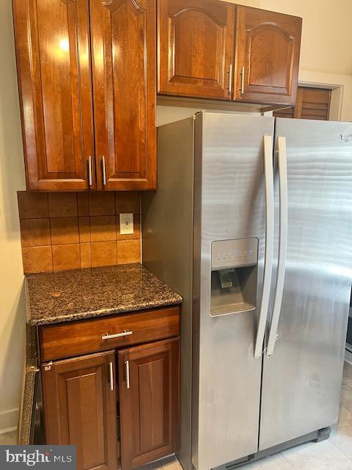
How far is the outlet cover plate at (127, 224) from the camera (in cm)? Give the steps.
Edges: (126, 213), (126, 234)
Actual span ≈ 13.3 cm
Span in the image = 234 - 213 = 21 px
Focal length ≈ 340 px
Depth = focal length × actual span / span in the image = 340 × 13.3 / 21 = 215.3 cm
